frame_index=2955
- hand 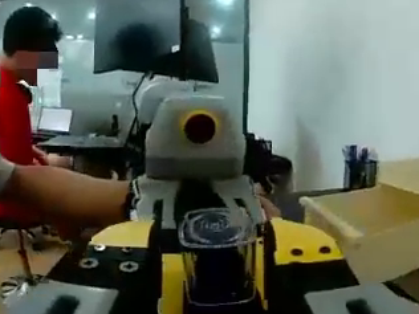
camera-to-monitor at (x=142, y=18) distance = 71.6 cm
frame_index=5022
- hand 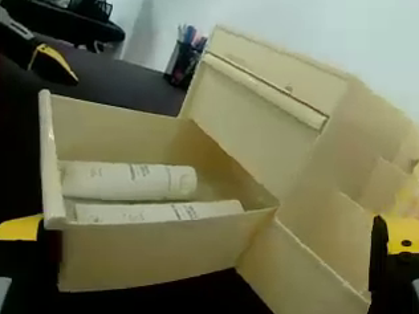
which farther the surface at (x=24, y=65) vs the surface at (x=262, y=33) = the surface at (x=262, y=33)
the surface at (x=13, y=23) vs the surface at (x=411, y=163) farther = the surface at (x=411, y=163)
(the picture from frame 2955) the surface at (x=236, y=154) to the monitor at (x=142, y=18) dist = 67.3 cm
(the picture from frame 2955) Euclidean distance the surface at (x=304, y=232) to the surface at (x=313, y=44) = 117.9 cm
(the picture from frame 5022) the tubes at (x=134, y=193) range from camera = 19.6 cm
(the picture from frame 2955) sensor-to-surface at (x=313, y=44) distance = 107.9 cm
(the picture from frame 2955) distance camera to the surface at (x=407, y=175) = 25.7 cm
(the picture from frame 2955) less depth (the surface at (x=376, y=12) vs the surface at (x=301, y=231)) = the surface at (x=301, y=231)
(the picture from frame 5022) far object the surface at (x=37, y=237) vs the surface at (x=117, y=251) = the surface at (x=117, y=251)
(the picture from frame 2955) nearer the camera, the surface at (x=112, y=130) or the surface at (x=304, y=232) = the surface at (x=304, y=232)
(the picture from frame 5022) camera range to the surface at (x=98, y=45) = 119.7 cm
